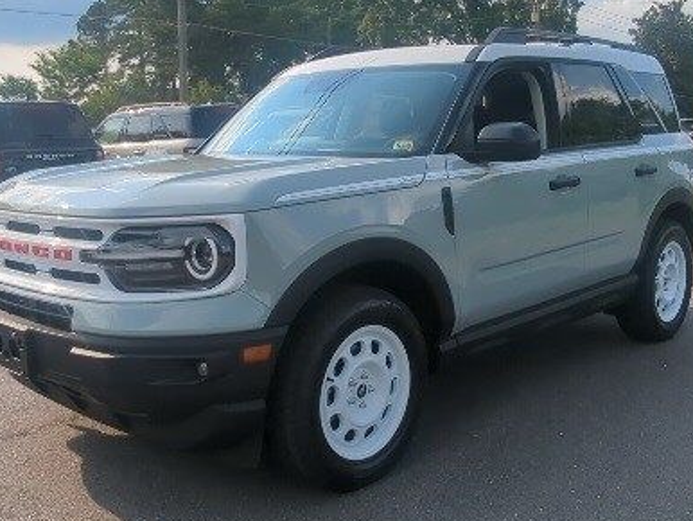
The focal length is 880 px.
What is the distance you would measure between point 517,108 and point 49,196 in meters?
2.52

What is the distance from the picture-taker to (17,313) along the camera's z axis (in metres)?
3.61

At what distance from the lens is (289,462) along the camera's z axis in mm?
3491

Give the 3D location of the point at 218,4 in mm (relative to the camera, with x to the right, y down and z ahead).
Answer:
(-8840, -17609, 60119)

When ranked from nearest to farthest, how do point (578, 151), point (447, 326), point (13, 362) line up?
point (13, 362), point (447, 326), point (578, 151)

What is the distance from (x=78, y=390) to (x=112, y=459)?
2.91ft

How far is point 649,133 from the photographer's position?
590cm

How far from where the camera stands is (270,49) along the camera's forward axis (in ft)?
213

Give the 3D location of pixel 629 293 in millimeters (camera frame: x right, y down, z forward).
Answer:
(1811, 212, 5633)

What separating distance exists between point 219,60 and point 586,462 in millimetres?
62155

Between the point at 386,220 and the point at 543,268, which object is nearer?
the point at 386,220

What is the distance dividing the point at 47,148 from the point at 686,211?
8471mm

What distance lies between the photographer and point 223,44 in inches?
2457

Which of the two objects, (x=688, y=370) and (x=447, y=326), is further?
(x=688, y=370)

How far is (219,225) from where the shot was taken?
3.23 meters

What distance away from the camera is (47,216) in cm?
351

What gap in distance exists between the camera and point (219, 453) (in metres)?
4.06

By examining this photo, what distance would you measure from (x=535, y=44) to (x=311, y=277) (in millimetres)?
2443

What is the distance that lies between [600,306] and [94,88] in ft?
208

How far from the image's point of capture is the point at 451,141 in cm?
420

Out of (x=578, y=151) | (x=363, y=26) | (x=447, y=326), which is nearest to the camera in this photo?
(x=447, y=326)

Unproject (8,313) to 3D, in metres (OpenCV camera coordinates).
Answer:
(-1.42, 0.22, 3.65)
